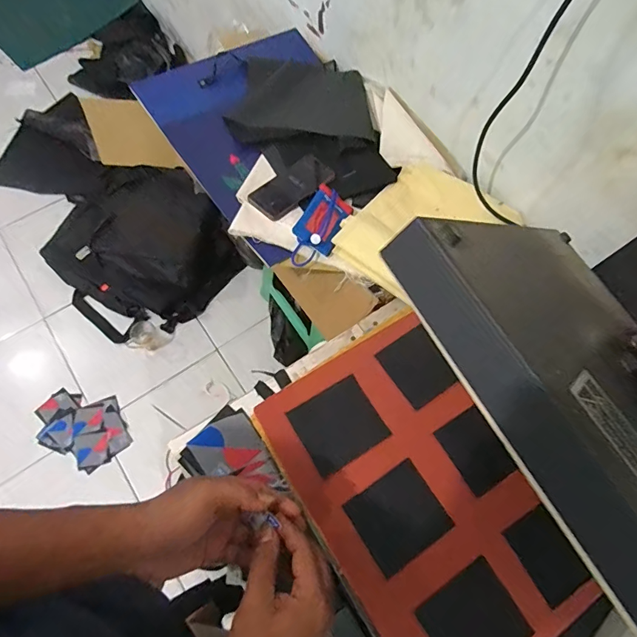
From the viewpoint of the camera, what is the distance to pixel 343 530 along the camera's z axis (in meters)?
0.482

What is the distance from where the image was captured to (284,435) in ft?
1.699

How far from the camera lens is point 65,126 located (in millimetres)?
1516

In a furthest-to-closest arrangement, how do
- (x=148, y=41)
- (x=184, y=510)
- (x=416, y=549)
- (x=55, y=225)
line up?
(x=148, y=41) > (x=55, y=225) > (x=416, y=549) > (x=184, y=510)

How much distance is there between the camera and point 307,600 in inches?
12.83

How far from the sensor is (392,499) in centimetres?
49.7

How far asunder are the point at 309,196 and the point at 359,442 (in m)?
0.473

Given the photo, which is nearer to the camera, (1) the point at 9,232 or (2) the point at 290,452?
(2) the point at 290,452

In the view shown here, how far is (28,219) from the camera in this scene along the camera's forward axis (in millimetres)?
1462

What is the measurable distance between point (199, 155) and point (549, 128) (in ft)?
2.064

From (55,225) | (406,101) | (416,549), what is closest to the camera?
(416,549)

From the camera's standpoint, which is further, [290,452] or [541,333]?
[290,452]

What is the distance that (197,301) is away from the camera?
4.488 feet

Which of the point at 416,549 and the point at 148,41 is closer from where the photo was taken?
the point at 416,549

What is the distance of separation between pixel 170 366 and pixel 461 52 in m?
1.079

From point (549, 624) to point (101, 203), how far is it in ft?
5.082

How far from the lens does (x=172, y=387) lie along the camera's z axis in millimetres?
1269

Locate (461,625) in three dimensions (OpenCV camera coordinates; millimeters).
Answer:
(154, 330, 458)

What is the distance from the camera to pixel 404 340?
569 millimetres

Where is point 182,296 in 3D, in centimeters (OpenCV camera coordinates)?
(-43.2, -6.8, 135.2)

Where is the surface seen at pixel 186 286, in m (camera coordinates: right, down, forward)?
(-0.418, -0.101, 1.351)

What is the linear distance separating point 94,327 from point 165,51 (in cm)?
124.9

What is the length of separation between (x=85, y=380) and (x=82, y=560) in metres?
1.079
